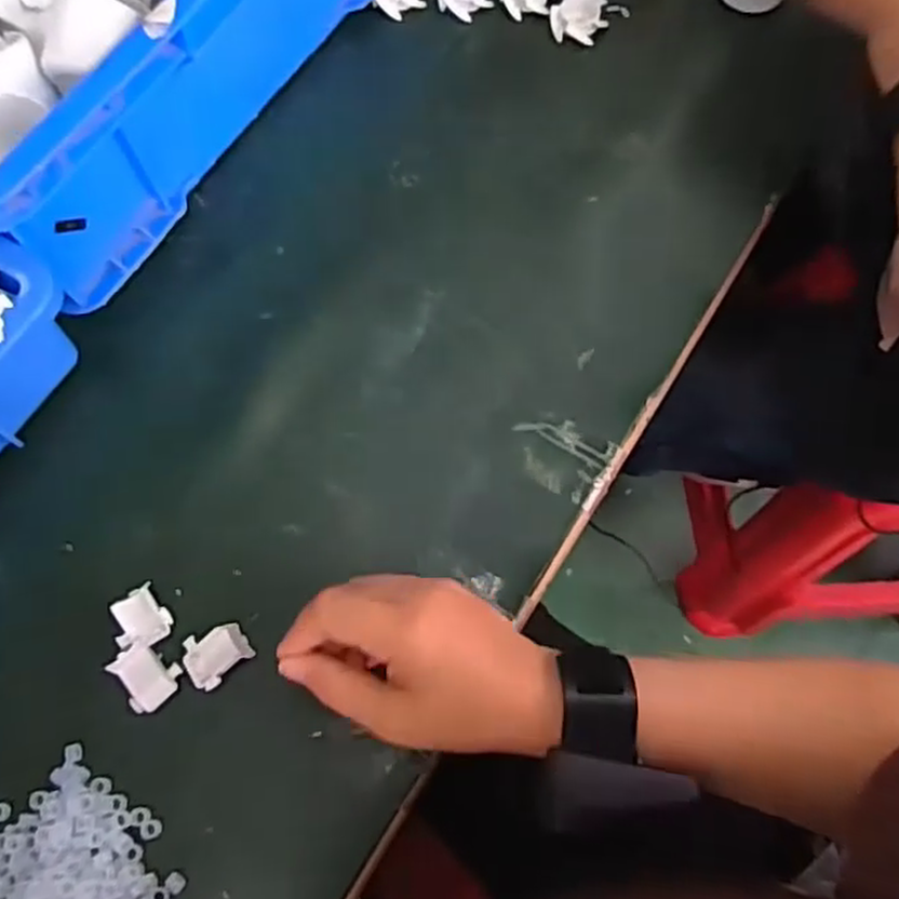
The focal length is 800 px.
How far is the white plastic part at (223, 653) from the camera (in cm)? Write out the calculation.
Opposite edges: (185, 672), (246, 636)
Real size ≈ 3.8 cm
Apparent size = √((246 − 185)² + (672 − 636)²) = 71 px
Distance from the camera = focal length × real size ÷ apparent size = 800 × 3.8 ÷ 71 = 42.8 cm
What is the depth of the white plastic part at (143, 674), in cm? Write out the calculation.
Opposite edges: (121, 651), (167, 700)
Real size ≈ 3.6 cm
Apparent size = √((167 − 121)² + (700 − 651)²) = 67 px
Distance from the camera = focal length × real size ÷ apparent size = 800 × 3.6 ÷ 67 = 43.0 cm
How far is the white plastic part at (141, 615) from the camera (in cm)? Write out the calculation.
Opposite edges: (117, 644), (168, 610)
Real size ≈ 3.4 cm
Apparent size = √((168 − 117)² + (644 − 610)²) = 61 px
Distance from the camera = focal length × real size ÷ apparent size = 800 × 3.4 ÷ 61 = 44.6 cm
